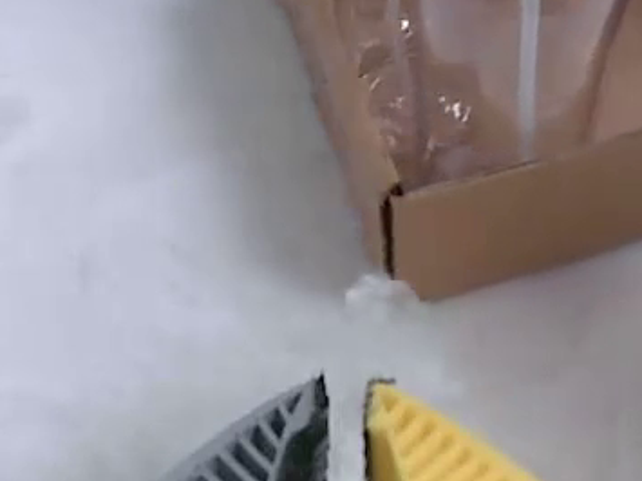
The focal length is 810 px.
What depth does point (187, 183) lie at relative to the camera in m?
0.26

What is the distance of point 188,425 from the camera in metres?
0.21

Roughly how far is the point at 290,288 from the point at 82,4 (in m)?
0.15

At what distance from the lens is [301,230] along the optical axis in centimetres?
24.5

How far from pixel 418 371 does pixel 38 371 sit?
10.2 cm

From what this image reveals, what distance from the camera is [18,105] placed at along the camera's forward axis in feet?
0.92

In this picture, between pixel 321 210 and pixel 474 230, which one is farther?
pixel 321 210

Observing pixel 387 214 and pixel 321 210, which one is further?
pixel 321 210

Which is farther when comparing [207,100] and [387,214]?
[207,100]

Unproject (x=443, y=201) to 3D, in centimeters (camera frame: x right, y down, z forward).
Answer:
(2.8, -0.9, 18.5)

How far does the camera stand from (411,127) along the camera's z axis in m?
0.23

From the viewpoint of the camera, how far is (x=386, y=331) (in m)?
0.22

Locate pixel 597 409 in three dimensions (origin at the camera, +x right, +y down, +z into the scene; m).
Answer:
(0.071, 0.043, 0.205)

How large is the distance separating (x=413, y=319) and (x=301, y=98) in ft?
0.30

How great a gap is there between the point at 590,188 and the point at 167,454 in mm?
125

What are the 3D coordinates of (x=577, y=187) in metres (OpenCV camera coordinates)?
(0.063, -0.013, 0.197)

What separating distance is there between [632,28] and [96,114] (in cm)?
18.7

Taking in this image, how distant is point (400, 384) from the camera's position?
0.21 m

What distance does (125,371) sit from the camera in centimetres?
22.4

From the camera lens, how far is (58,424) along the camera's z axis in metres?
0.22

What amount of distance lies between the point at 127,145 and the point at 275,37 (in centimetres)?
6.6
